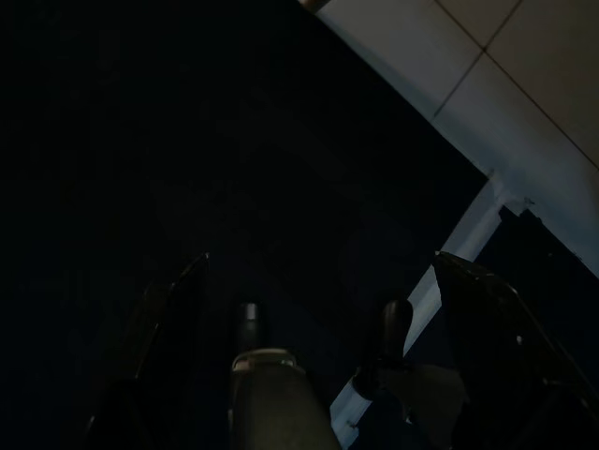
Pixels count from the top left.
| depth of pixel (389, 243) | 27.7in. |
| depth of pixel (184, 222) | 24.1in. |
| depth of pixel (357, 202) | 27.1in. |
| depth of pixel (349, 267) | 26.9in. |
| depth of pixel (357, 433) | 26.7in. |
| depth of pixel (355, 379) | 26.4in. |
